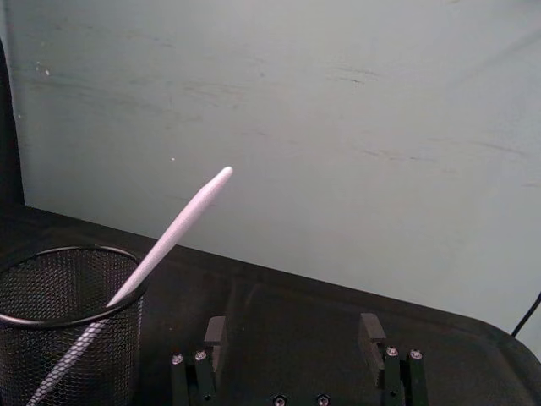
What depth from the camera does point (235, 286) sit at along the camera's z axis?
0.40m

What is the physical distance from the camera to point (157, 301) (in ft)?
1.17

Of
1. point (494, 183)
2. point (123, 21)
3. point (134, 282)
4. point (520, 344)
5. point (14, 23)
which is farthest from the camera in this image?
point (14, 23)

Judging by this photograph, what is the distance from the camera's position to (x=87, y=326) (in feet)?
0.59

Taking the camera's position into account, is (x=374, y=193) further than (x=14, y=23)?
No

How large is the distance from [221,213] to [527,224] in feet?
2.06

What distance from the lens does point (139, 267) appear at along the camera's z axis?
21.2 centimetres

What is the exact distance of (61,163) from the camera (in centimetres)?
81.2

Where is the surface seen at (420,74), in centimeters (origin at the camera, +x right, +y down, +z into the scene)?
(27.5, -23.5, 60.4)

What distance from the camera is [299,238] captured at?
2.453 ft

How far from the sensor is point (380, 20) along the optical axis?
1.936 feet

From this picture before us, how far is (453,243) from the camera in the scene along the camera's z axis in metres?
0.69

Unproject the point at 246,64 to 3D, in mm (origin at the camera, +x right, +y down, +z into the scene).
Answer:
(-47, -277, 661)

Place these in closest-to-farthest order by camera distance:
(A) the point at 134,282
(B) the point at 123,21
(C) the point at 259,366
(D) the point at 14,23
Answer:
(A) the point at 134,282
(C) the point at 259,366
(B) the point at 123,21
(D) the point at 14,23

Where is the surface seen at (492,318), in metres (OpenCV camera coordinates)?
(0.485, 0.250, 0.719)

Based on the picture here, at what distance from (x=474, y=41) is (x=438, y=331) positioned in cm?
49.5

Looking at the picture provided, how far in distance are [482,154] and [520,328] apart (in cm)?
38.4

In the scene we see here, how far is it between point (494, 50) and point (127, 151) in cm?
75.7

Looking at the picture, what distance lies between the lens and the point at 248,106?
685 mm

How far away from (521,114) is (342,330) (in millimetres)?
532

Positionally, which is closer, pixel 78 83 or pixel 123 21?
pixel 123 21

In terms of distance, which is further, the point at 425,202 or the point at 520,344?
the point at 425,202

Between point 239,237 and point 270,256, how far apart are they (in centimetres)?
8.5
